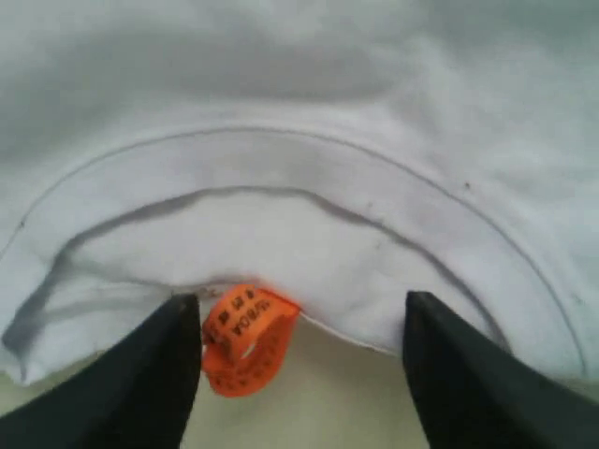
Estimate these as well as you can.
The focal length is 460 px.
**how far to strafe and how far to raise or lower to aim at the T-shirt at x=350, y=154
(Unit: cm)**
Go 1.4 centimetres to the right and 3.7 centimetres up.

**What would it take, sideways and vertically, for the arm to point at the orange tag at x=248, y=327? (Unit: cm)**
1.6 centimetres to the left and 1.0 centimetres down, then it's aligned.

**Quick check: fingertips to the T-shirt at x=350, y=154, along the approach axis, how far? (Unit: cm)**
3.4 centimetres more.

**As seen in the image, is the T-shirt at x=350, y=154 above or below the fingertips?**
In the image, the T-shirt at x=350, y=154 is above the fingertips.

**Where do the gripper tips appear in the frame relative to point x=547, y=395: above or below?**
In the frame, the gripper tips are above point x=547, y=395.

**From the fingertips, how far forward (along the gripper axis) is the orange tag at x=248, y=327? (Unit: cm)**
Approximately 1.3 centimetres.

